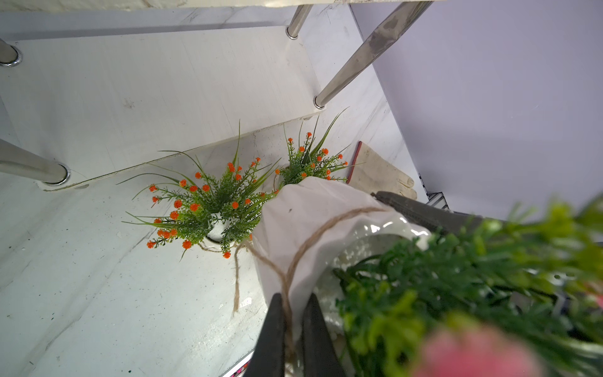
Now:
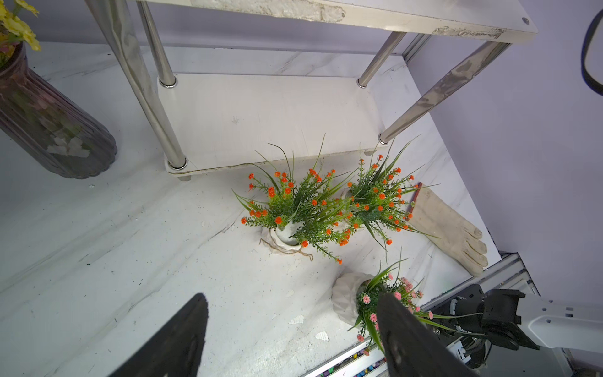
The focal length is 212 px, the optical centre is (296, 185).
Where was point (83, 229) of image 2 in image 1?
out of view
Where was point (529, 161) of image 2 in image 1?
[455, 110]
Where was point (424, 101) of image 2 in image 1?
[354, 61]
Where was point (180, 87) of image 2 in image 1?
[29, 61]
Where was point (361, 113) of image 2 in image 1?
[293, 73]
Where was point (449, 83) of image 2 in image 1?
[377, 45]
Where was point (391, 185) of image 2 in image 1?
[322, 163]
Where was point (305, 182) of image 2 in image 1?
[225, 179]
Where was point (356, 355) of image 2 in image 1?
hidden
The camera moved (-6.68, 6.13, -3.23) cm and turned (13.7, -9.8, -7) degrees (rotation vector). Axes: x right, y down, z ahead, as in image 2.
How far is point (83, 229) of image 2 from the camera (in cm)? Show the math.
Match in image 1: out of view, so can't triangulate
Depth by eye ≈ 35.0 cm
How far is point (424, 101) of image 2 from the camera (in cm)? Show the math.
Match in image 1: (354, 61)
Lens distortion: small, but non-square pixels can throw off triangulation
Depth by eye ≈ 41.5 cm
